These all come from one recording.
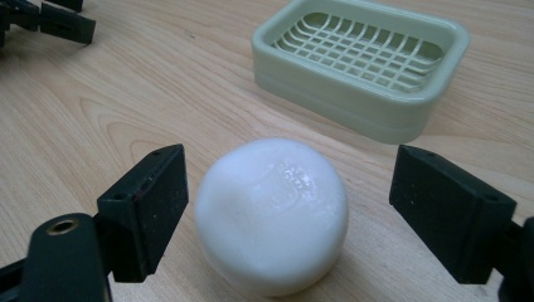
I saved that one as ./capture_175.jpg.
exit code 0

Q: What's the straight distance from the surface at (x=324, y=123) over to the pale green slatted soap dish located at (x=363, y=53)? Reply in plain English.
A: About 5.7 cm.
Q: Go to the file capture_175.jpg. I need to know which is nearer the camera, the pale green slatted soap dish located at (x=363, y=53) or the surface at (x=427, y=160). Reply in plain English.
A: Looks like the surface at (x=427, y=160).
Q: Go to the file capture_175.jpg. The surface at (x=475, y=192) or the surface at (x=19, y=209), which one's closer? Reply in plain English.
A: The surface at (x=475, y=192) is nearer.
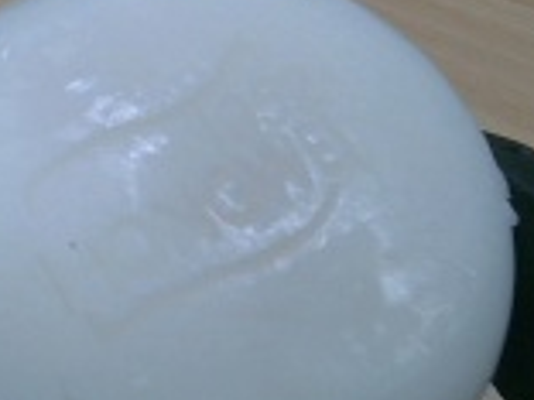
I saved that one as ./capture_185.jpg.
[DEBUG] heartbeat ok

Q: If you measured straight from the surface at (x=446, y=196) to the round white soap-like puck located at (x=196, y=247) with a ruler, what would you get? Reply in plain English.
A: 2.5 cm
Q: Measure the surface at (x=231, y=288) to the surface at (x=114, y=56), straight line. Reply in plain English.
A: About 2.7 cm apart.
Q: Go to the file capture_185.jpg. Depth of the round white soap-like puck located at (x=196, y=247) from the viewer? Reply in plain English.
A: The depth is 6.8 cm.
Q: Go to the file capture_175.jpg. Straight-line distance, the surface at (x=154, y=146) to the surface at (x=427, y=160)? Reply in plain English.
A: Roughly 15.7 cm.
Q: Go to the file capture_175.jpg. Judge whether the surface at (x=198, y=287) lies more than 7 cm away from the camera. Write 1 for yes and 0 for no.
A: 1
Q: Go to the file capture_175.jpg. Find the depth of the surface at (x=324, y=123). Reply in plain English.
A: Its depth is about 17.5 cm.
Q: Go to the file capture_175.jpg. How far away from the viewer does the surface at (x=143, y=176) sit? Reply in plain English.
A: The camera is 7.3 cm from the surface at (x=143, y=176).
